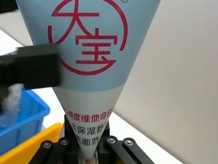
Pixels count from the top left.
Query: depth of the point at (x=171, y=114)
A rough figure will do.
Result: roughly 55 centimetres
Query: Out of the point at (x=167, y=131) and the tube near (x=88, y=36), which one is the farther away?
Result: the point at (x=167, y=131)
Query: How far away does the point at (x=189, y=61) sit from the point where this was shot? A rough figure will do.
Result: roughly 48 centimetres
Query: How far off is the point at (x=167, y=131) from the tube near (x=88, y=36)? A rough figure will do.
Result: roughly 51 centimetres
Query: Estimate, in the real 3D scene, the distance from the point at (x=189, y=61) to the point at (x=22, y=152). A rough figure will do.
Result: roughly 35 centimetres
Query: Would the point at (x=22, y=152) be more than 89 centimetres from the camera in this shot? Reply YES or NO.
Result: NO
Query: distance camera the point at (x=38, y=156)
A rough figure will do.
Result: roughly 14 centimetres
